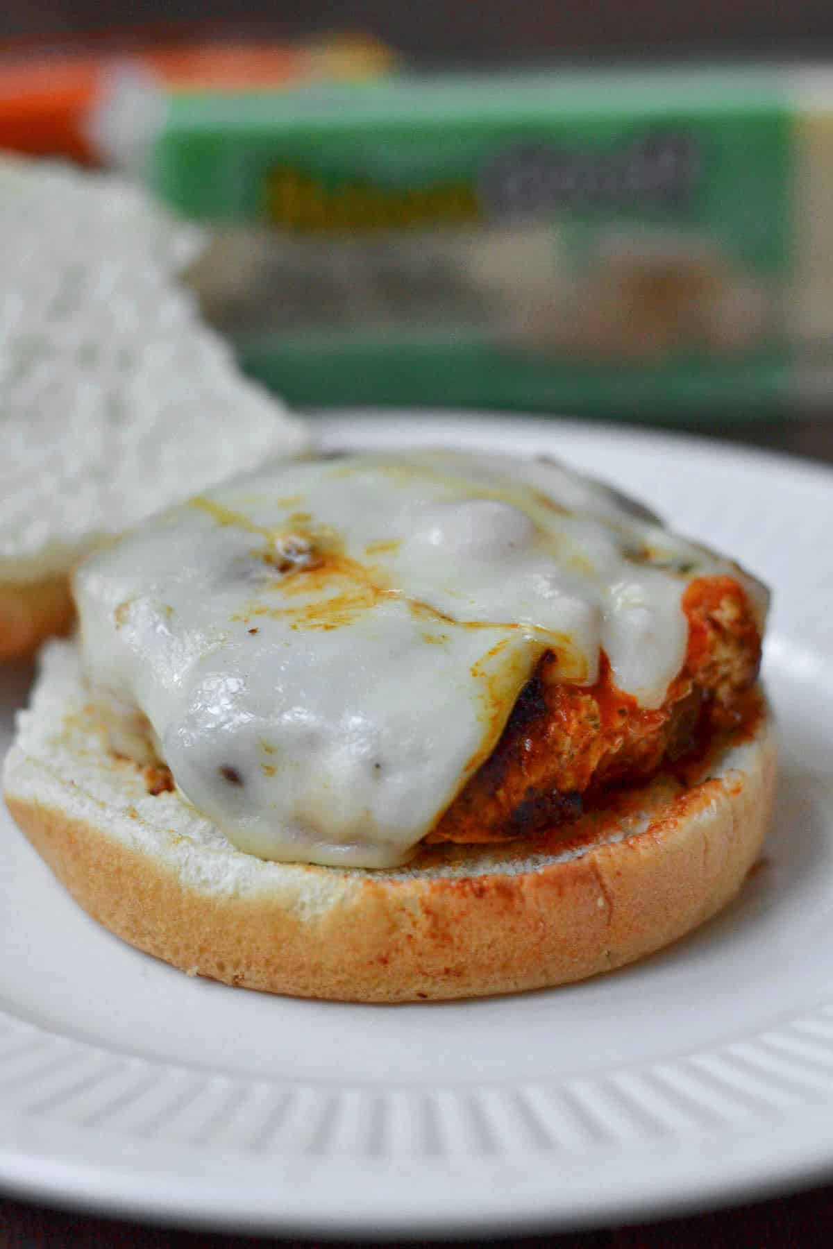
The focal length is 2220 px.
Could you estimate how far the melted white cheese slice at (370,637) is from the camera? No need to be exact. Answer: About 288 millimeters.
